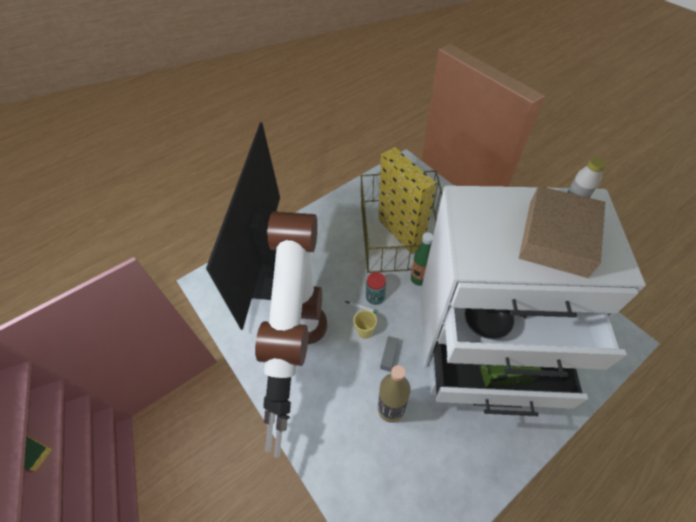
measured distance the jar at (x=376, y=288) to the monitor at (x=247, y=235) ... 415 mm.
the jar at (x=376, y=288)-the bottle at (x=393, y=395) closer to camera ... The bottle.
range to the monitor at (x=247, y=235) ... 1192 mm.
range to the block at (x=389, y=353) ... 1226 mm.
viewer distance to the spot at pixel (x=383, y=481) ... 1067 mm.
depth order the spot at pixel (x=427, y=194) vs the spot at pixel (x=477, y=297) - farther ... The spot at pixel (x=427, y=194).
